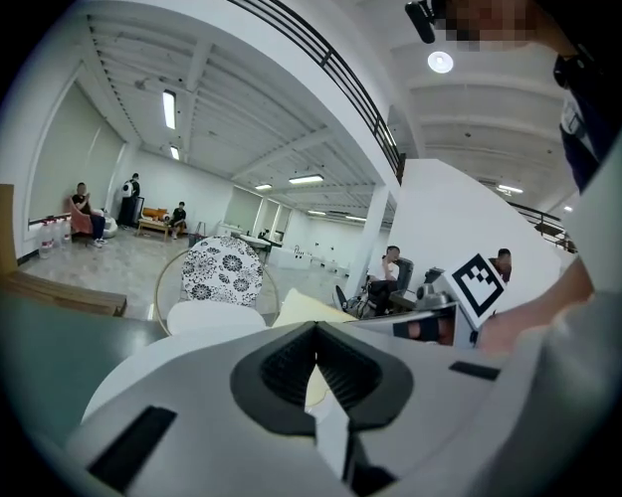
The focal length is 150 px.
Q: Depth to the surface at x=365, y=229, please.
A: around 9.4 feet
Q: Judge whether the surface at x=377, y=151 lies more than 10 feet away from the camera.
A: no
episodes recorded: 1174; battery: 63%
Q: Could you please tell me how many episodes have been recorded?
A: 1174 episodes
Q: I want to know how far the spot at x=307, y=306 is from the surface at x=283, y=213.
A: around 17.5 feet
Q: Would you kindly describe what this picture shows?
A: A fisheye view from a gripper with black jaws shows a large white room with a patterned-back chair, several seated people, ceiling lights and a black-and-white square marker nearby.
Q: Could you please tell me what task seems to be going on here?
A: Handling a pale sheet-like item with a gripper
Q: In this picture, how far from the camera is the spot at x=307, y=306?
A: around 0.6 feet
